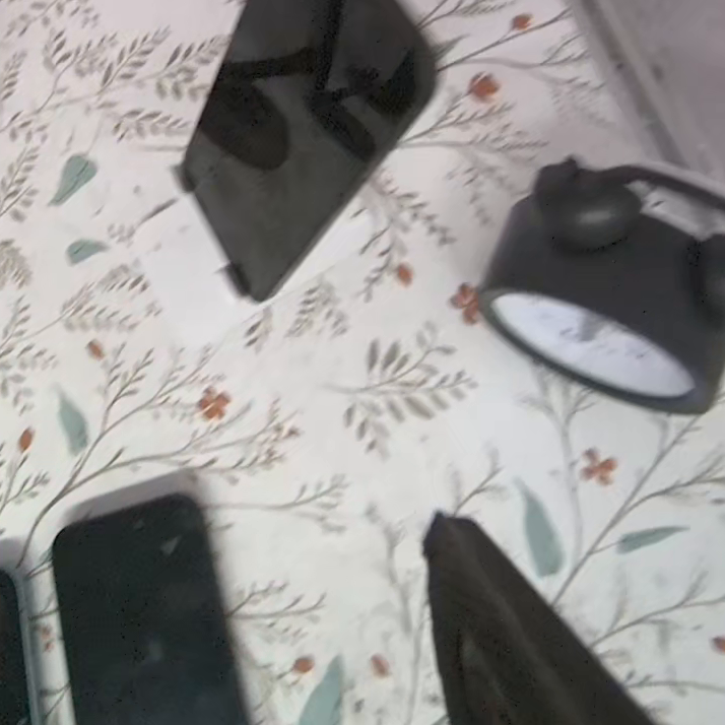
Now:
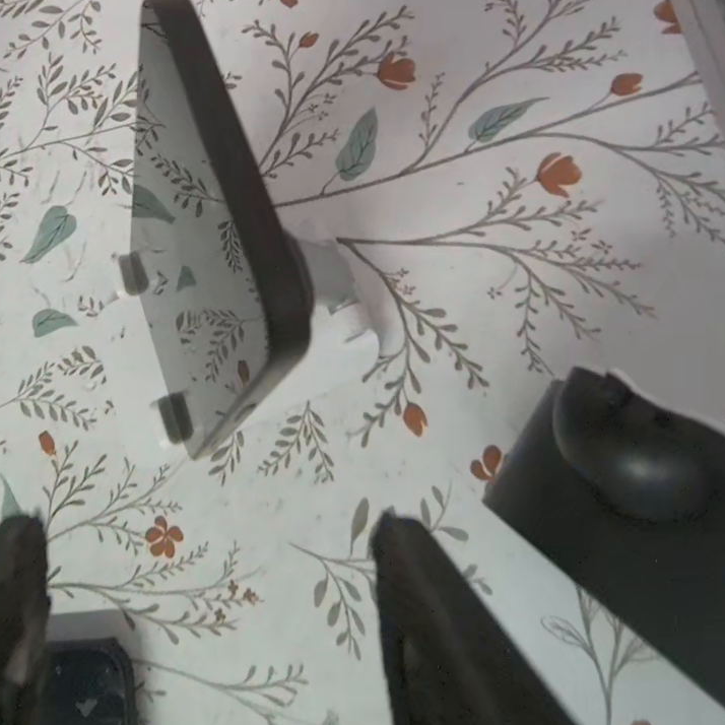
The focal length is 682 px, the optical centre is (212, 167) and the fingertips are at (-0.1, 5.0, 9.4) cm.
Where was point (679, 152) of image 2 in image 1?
[562, 65]
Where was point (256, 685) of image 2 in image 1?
[308, 499]
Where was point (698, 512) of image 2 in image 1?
[625, 236]
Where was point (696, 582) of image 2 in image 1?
[631, 279]
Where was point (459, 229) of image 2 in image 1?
[418, 134]
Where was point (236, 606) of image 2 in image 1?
[283, 442]
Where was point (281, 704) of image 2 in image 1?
[330, 507]
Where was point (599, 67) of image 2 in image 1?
[501, 12]
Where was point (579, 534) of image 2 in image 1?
[552, 276]
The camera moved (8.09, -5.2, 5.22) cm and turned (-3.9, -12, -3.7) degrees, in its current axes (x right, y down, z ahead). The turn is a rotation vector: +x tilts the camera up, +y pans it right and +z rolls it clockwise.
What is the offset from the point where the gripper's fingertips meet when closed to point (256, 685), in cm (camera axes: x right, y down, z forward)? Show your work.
Match in image 1: (308, 499)
Lens distortion: small
Without the rotation = (308, 499) rotated by (3.9, 12, 3.7) degrees = (434, 468)
Parallax in y = 468 − 685 = -217 px
Pixels from centre = 468 − 167 = 301 px
Depth = (focal length × move down − pixels from centre × move ahead) / parallax = (682 × (-5.2) − 301 × 5.22) / (-217) = (-3546.4 − 1571.22) / (-217) = -5117.62 / (-217) = 23.6 cm
Right of the camera ≈ 1.5 cm
Down from the camera ≈ 16.9 cm
From the fingertips = (right, down, depth) − fingertips = (1.5, 16.9, 23.6) − (-0.1, 5.0, 9.4) = (1.6, 11.9, 14.2) cm
If I closed now, would that point be between the fingertips? no
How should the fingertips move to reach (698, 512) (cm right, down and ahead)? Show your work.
Match in image 1: (625, 236)
Lens distortion: small
Without the rotation = (625, 236) rotated by (3.9, 12, 3.7) degrees = (843, 233)
Parallax in y = 233 − 512 = -279 px
Pixels from centre = 233 − 167 = 66 px
Depth = (focal length × move down − pixels from centre × move ahead) / parallax = (682 × (-5.2) − 66 × 5.22) / (-279) = (-3546.4 − 344.52) / (-279) = -3890.92 / (-279) = 13.9 cm
Right of the camera ≈ 9.9 cm
Down from the camera ≈ 6.7 cm
From the fingertips = (right, down, depth) − fingertips = (9.9, 6.7, 13.9) − (-0.1, 5.0, 9.4) = (10.0, 1.7, 4.5) cm
If I closed now, would that point be between the fingertips? no
